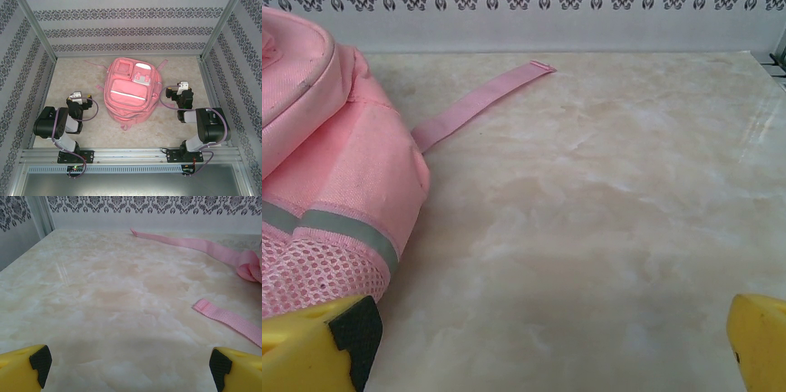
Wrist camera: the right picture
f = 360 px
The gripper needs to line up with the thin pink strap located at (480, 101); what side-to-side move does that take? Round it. Best guess: 0.07 meters to the left.
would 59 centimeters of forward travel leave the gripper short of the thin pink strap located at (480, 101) No.
